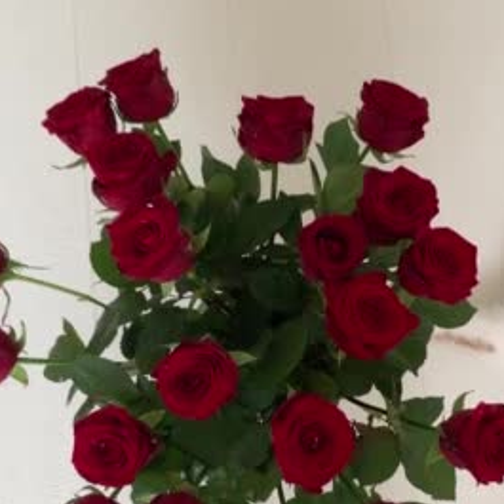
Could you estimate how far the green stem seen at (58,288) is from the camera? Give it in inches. 36.4 inches
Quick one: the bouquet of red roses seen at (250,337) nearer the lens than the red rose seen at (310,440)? nope
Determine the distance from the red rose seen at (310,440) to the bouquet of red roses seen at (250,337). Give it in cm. 15.5 centimeters
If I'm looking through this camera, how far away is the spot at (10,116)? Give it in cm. 138.6 centimeters
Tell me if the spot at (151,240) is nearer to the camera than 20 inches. nope
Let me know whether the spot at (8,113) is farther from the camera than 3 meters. nope
